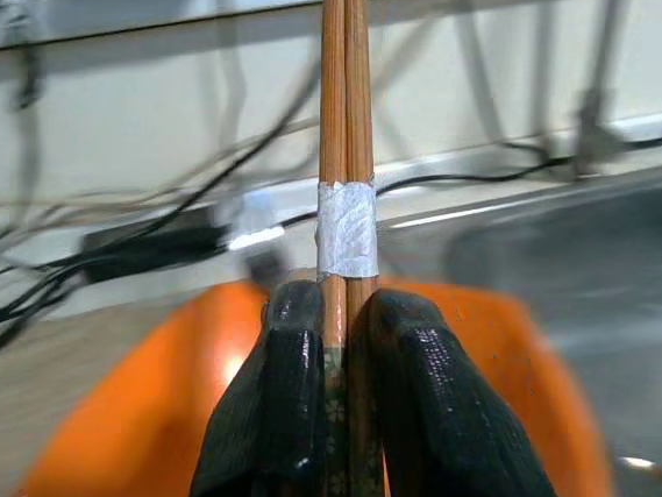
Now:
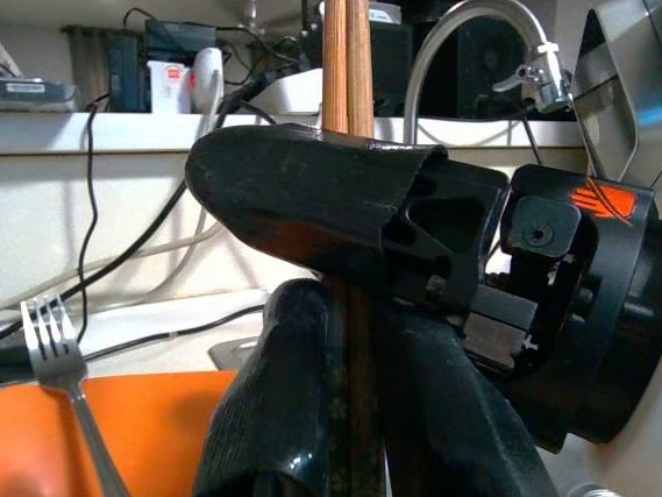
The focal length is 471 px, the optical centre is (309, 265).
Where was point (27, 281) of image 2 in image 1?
[180, 164]
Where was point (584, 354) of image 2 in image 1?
moved
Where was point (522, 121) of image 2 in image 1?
out of view
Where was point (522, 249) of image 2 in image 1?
moved
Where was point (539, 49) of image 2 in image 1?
out of view
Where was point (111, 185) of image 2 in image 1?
[247, 53]
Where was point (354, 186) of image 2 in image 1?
moved
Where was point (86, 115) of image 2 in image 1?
out of view
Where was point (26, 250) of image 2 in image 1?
[174, 133]
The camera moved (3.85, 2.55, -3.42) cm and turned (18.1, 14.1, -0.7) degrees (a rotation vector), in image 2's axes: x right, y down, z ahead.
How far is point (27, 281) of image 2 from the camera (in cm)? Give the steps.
Match in image 1: (180, 164)
Lens distortion: small
With the camera's turn undone = (180, 164) rotated by (-18.1, -14.1, 0.7) degrees = (47, 310)
Shift in y = 310 − 281 = 29 px
Pixels from centre = 310 − 265 = 45 px
Depth = (focal length × move down − pixels from centre × move ahead) ÷ shift = (471 × 2.55 − 45 × (-3.42)) ÷ 29 = (1201.05 − (-153.9)) ÷ 29 = 1354.95 ÷ 29 = 46.7 cm
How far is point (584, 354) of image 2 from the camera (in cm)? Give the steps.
Match in image 1: it moved, so can't triangulate
Estimated depth ≈ 9.1 cm
